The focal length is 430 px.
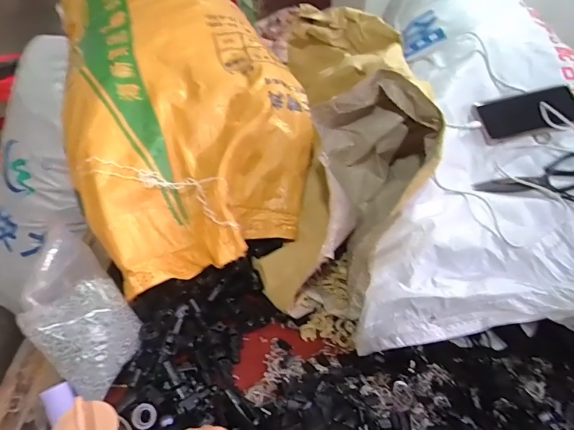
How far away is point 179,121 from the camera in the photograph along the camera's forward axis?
0.684m

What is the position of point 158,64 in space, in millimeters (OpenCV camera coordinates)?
(-209, -244, 700)

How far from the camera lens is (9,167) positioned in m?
1.150

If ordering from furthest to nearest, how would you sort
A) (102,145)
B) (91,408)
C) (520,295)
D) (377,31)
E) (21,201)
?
(21,201)
(377,31)
(102,145)
(520,295)
(91,408)

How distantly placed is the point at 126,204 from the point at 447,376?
50.3 centimetres

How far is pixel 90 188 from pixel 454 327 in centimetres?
52.4

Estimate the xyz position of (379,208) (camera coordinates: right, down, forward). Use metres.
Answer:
(0.141, -0.010, 0.668)

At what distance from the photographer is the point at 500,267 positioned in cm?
59.2

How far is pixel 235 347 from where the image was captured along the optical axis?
24.01 inches

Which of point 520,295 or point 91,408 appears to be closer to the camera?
point 91,408

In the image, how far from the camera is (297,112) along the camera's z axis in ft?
2.310

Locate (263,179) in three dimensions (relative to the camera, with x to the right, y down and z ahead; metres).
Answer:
(-0.038, -0.056, 0.677)

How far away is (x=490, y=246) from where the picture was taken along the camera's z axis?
59.3 centimetres

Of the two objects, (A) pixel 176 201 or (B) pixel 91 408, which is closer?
(B) pixel 91 408

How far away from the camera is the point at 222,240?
609mm

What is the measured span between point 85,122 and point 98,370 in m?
0.360

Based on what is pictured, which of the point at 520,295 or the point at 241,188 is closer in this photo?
the point at 520,295

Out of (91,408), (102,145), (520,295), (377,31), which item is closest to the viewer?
(91,408)

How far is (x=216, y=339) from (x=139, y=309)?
0.115 m

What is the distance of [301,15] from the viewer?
82.9 centimetres

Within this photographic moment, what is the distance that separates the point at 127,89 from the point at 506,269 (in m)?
0.615

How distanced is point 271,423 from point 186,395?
0.359 feet

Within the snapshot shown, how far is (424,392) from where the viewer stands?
585 mm
